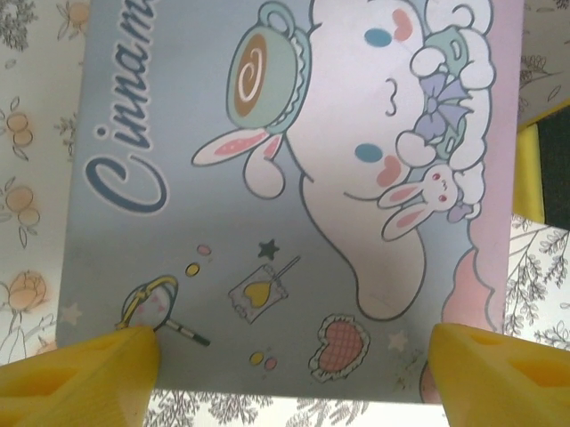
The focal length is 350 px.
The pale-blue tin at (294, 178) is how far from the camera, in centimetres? 10.1 centimetres.
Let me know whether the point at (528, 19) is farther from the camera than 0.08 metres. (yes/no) Yes.
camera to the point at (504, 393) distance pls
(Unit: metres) 0.064 metres.
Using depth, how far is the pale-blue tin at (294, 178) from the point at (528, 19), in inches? 7.1 inches.
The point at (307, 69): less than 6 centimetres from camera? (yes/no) No.
